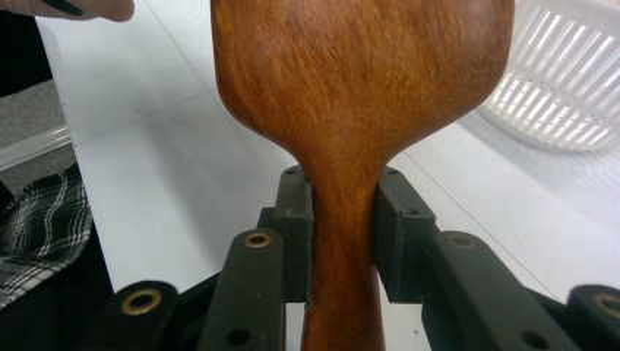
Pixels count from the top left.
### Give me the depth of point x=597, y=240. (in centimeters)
19.0 cm

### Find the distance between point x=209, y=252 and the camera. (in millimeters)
187 mm

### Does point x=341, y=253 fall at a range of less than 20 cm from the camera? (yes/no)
yes

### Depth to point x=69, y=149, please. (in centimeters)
107.5 cm

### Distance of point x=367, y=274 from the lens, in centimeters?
8.7 cm

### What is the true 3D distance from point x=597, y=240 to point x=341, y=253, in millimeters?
196 mm

